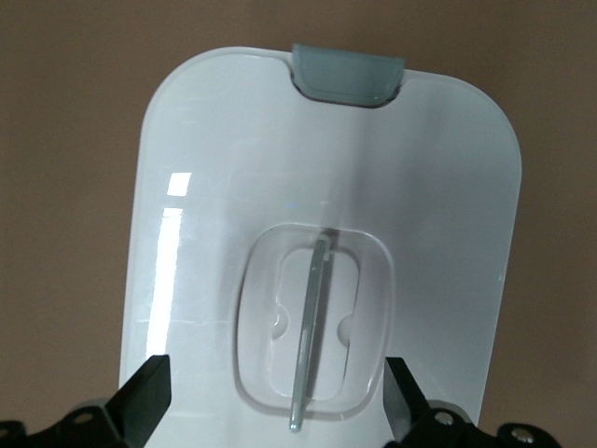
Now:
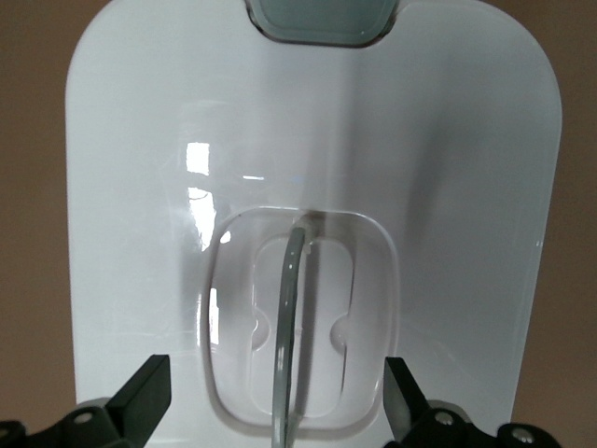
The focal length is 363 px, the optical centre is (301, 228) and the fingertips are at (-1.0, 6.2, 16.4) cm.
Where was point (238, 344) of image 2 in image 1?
[260, 334]
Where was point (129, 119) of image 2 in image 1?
[192, 149]
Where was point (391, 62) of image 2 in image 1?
[395, 120]
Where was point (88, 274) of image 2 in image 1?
[144, 270]
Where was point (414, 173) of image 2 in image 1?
[409, 205]
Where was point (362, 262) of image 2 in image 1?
[365, 272]
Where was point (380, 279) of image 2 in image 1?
[379, 286]
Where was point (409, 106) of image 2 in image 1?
[407, 154]
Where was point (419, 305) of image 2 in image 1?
[409, 310]
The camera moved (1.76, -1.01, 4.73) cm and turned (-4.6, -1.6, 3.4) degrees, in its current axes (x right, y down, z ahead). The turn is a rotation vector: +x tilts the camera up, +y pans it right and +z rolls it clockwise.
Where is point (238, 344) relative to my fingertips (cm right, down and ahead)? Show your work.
Match in image 1: (260, 334)
Lens distortion: small
With the camera's turn undone = (260, 334) rotated by (4.6, 1.6, -3.4) degrees = (276, 305)
Parallax in y = 305 - 344 = -39 px
Pixels from centre = 305 - 228 = 77 px
Depth = (focal length * move down - pixels from centre * move ahead) / parallax = (363 * (-1.01) - 77 * 4.73) / (-39) = (-366.63 - 364.21) / (-39) = -730.84 / (-39) = 18.7 cm
Right of the camera = (x - centre x) * depth / focal length = (238 - 301) * 18.7 / 363 = -3.2 cm
Down from the camera = (y - centre y) * depth / focal length = (344 - 228) * 18.7 / 363 = 6.0 cm
Offset = (right, down, depth) - fingertips = (-3.2, 6.0, 18.7) - (-1.0, 6.2, 16.4) = (-2.2, -0.2, 2.3) cm
Between the fingers? no
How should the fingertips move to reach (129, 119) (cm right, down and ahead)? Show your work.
Match in image 1: (192, 149)
Lens distortion: small
With the camera's turn undone = (192, 149) rotated by (4.6, 1.6, -3.4) degrees = (195, 125)
Parallax in x = 195 - 129 = 66 px
Pixels from centre = 195 - 301 = -106 px
Depth = (focal length * move right - pixels from centre * move ahead) / parallax = (363 * 1.76 - (-106) * 4.73) / 66 = (638.88 - (-501.38)) / 66 = 1140.26 / 66 = 17.3 cm
Right of the camera = (x - centre x) * depth / focal length = (129 - 301) * 17.3 / 363 = -8.2 cm
Down from the camera = (y - centre y) * depth / focal length = (119 - 228) * 17.3 / 363 = -5.2 cm
Offset = (right, down, depth) - fingertips = (-8.2, -5.2, 17.3) - (-1.0, 6.2, 16.4) = (-7.2, -11.4, 0.9) cm
Between the fingers? no
